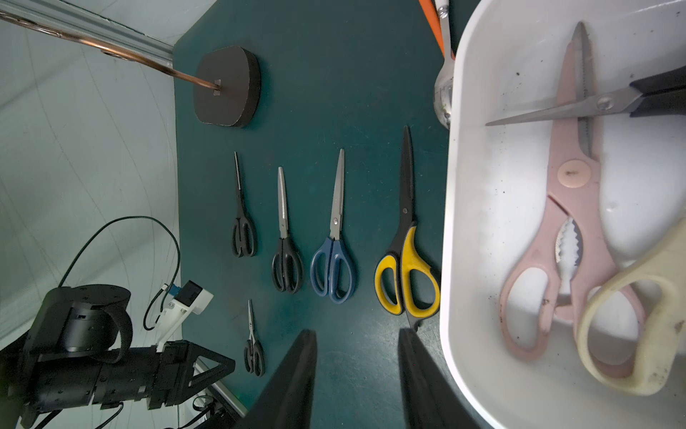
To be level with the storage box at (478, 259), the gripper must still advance 8.8 centimeters.
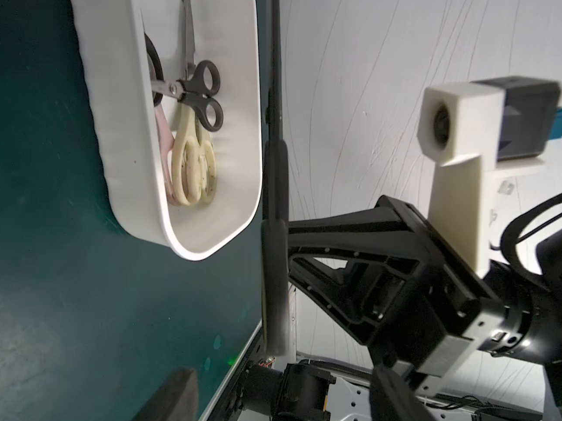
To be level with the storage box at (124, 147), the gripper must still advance 12.8 centimeters.
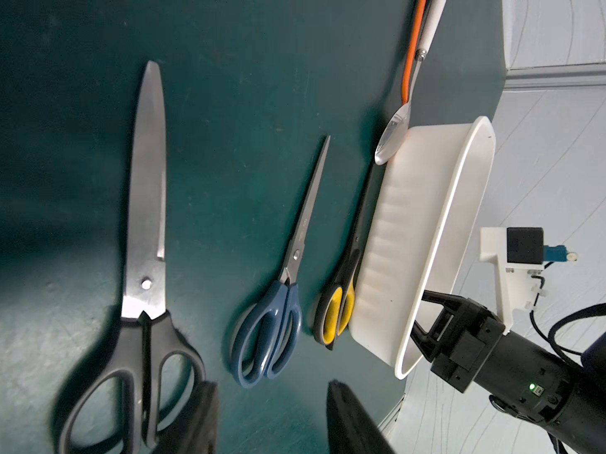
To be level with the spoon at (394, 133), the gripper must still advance 19.5 centimeters.
